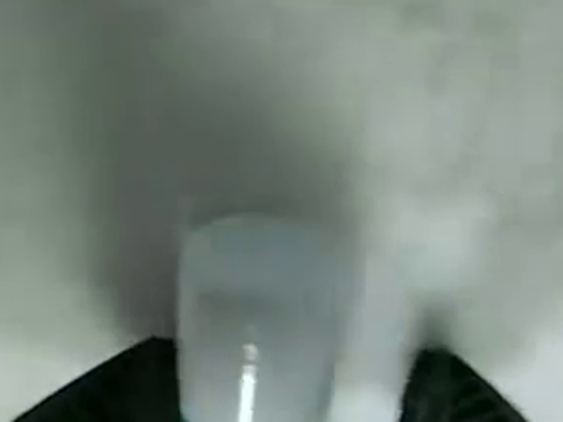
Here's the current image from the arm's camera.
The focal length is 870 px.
Query: Depth of the point at 177,419 from the viewer?
Result: roughly 13.0 cm
Query: At what distance from the camera does the point at 2,289 appear?
Result: roughly 13.2 cm
Query: What distance is the point at 76,165 from the camera at?
Result: roughly 12.3 cm
Query: How far away does the point at 366,0 sit from the point where this was shot?
Result: roughly 11.4 cm
